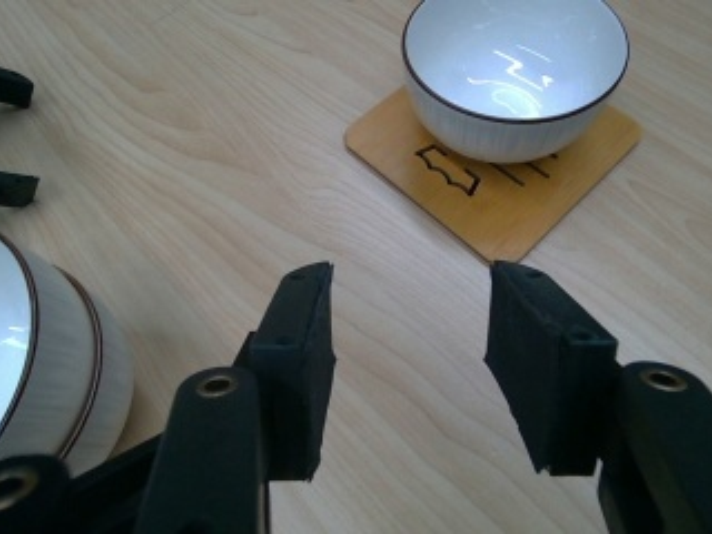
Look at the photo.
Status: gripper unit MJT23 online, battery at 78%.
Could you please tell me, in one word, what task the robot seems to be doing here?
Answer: Stacking
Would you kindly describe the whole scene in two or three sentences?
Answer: A dark gripper with two open jaws is held over a table with a light wood-grain surface. Beyond it, a pale bowl with a dark rim rests on a square tan mat with black markings, and more bowls of a similar look sit one inside another at the left edge. Two dark tips of another object also poke into view at the upper left.
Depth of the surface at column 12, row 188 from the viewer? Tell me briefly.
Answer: Depth: 29.8 cm.
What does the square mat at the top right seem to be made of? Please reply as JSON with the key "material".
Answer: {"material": "wood"}
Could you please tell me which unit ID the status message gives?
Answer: Unit MJT23
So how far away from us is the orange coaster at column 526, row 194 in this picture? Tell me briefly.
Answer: Estimated at 28.4 cm.
